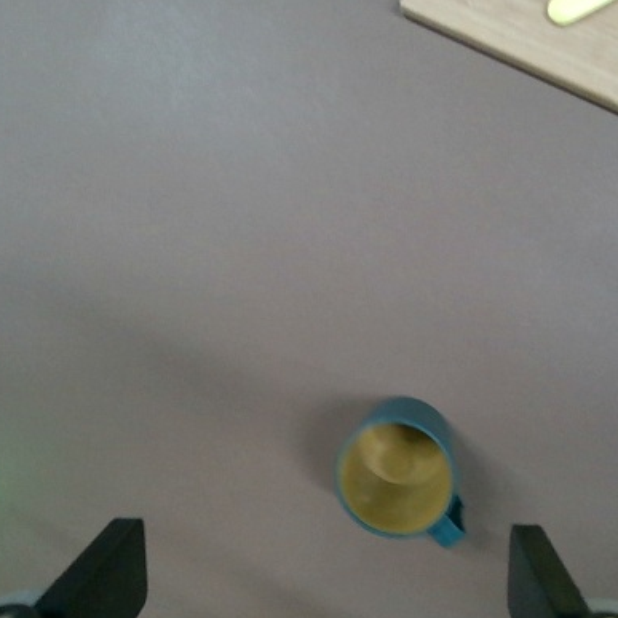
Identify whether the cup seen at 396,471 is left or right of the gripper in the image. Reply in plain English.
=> With respect to the fingers, the cup seen at 396,471 is located on the right.
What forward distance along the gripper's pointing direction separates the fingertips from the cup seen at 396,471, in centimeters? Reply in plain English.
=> Along the gripper's pointing direction, the cup seen at 396,471 lies ahead of the fingertips by 29.5 centimeters.
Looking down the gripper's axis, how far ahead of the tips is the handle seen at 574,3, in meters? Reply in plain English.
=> The remaining forward travel before the fingers are even with the handle seen at 574,3 is 0.312 meters.
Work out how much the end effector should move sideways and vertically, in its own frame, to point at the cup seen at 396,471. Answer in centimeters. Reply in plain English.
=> The in-plane displacement from the gripper axis to the cup seen at 396,471 amounts to 3.2 centimeters right and 7.5 centimeters down.
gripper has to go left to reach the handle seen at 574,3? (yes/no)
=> no
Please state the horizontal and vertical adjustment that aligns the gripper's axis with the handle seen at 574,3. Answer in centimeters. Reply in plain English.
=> The in-plane displacement from the gripper axis to the handle seen at 574,3 amounts to 16.2 centimeters right and 27.0 centimeters up.
